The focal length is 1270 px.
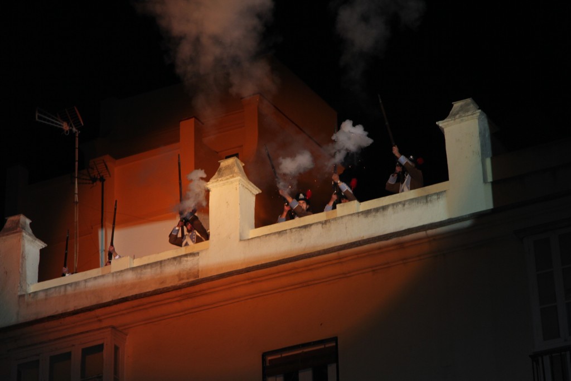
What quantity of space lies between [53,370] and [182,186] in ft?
28.3

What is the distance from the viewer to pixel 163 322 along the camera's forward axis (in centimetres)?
2084

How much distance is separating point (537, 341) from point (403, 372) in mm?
2070

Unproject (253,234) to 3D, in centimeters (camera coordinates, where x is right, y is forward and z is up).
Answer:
(-53, 2106, -73)

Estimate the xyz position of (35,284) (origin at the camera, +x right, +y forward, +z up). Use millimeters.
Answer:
(-4415, 22516, -1657)

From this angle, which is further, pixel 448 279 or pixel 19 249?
pixel 19 249

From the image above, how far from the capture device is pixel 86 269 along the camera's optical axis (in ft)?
99.0

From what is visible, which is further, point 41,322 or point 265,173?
point 265,173

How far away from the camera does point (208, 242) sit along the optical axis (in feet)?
70.0

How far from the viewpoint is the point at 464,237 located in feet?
62.2

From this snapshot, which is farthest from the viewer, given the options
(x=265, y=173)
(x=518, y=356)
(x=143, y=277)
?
(x=265, y=173)

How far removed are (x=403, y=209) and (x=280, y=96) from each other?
10160mm

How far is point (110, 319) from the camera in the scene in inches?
832

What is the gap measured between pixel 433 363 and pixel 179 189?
1187cm

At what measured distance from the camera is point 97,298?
21719 millimetres

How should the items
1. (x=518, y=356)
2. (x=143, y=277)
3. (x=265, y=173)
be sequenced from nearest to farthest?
(x=518, y=356), (x=143, y=277), (x=265, y=173)

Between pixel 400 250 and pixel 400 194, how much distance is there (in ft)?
3.43

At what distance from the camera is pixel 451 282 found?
61.8ft

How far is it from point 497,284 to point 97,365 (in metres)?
6.82

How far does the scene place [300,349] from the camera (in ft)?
64.3

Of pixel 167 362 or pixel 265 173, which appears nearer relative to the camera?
pixel 167 362

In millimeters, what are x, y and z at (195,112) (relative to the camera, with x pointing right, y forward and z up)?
(-2111, 29828, 1830)

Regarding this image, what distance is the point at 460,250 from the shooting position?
19.0 meters
